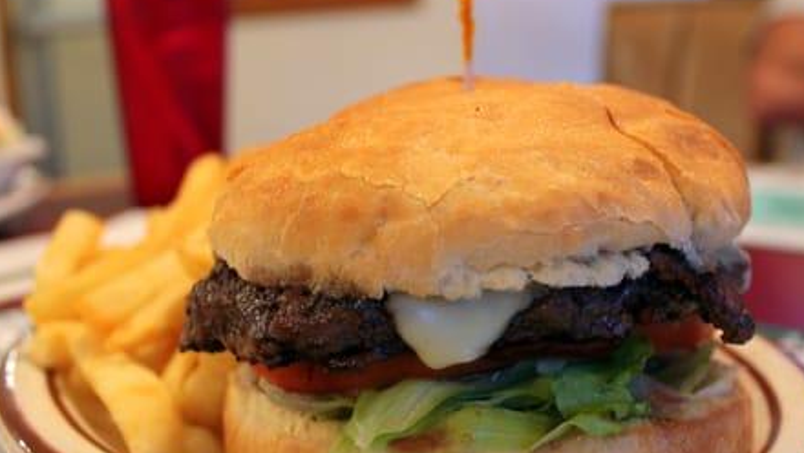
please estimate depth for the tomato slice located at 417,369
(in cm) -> 32.8 centimetres
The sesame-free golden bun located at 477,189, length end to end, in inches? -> 4.7 inches
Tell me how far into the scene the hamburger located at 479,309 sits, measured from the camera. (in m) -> 0.315 metres
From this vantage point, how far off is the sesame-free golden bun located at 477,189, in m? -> 0.309 metres
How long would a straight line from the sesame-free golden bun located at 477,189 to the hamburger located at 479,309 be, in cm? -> 2.7 centimetres
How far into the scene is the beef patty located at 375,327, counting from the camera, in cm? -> 31.7 centimetres
